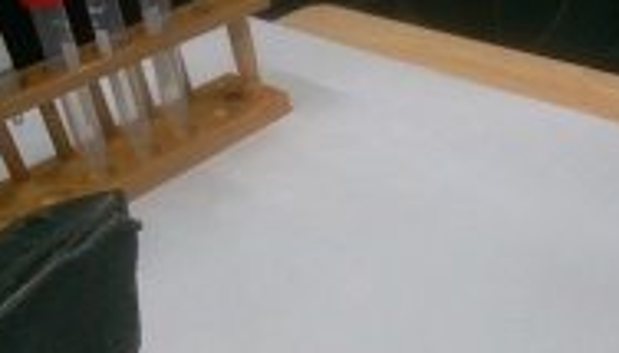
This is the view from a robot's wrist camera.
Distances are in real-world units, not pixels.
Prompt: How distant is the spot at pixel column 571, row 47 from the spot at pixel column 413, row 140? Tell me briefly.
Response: roughly 132.4 centimeters

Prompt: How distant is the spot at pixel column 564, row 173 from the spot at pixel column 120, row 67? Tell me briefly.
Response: roughly 25.6 centimeters

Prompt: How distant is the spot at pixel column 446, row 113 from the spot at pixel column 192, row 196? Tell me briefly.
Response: roughly 17.0 centimeters

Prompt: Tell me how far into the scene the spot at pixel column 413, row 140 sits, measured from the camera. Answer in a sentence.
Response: The camera is 44.8 centimeters from the spot at pixel column 413, row 140.

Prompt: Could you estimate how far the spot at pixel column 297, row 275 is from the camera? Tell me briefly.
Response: Somewhere near 35.8 centimeters.

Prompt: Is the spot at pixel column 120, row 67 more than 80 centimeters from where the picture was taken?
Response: no

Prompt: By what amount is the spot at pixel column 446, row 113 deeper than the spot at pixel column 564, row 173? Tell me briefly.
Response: That's about 7.8 centimeters.

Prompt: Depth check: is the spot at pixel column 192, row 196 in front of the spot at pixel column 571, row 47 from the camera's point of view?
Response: yes

